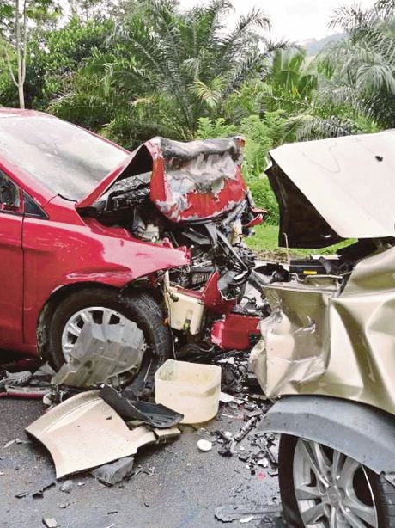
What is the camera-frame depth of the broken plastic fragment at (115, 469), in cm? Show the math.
Opposite edges: (92, 475), (134, 459)
Physical span across the view ~ 24.0 cm
Span in pixels = sqrt((134 - 92)**2 + (475 - 459)**2) = 45 px
Focal length ~ 630 px
Distance = focal length * physical span / span in pixels = 630 * 24.0 / 45 = 336.0 cm
